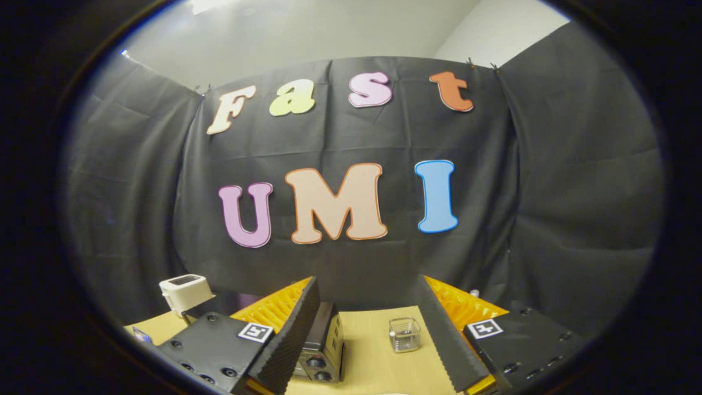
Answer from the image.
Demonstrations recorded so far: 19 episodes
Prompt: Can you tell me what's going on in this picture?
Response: A fisheye view shows two black and yellow gripper jaws over a light wooden table with a few small objects, in front of a dark curtain decorated with colorful letters.

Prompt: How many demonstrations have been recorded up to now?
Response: So far, 19 episodes have been recorded.

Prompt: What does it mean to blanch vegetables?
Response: Boil briefly, then chill in ice water

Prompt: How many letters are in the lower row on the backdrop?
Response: Three letters

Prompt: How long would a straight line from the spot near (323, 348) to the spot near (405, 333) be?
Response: ~25.3 centimetres.

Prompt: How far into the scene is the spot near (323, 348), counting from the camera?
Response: ~26.6 centimetres.

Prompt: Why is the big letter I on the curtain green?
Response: The letter I is actually blue, not green.

